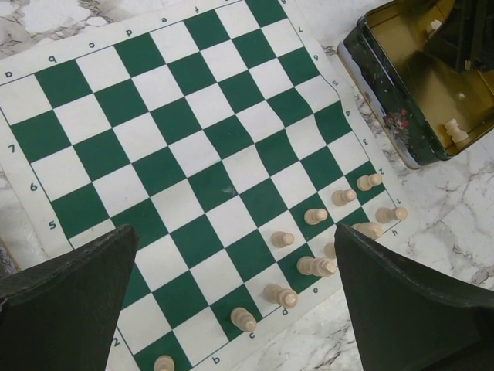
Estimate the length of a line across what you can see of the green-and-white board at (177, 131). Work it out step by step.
True span ≈ 33.1 cm
Endpoints: (119, 23), (283, 329)
Apparent span = √((283 − 119)² + (329 − 23)²) = 347 px
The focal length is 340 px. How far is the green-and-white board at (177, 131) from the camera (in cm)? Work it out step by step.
Distance = focal length × true span / apparent span = 340 × 33.1 / 347 = 32.4 cm
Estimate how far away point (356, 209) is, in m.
0.351
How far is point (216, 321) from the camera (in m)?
0.298
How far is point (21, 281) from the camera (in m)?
0.084
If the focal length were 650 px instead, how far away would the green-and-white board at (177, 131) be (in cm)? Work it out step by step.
Distance = focal length × true span / apparent span = 650 × 33.1 / 347 = 62.0 cm
